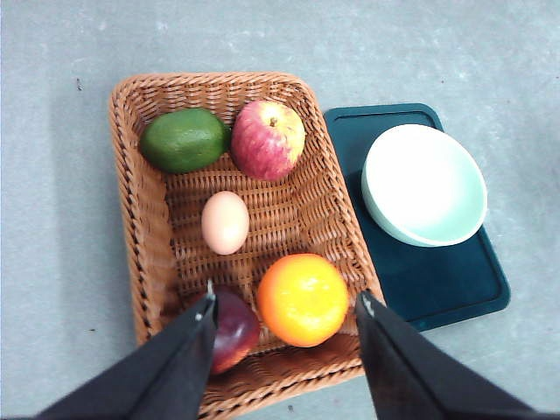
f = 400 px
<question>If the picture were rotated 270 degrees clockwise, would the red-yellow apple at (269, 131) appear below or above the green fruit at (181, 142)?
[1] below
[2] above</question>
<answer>[2] above</answer>
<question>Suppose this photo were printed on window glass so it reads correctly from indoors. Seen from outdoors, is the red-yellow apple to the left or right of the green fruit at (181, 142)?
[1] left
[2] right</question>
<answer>[1] left</answer>
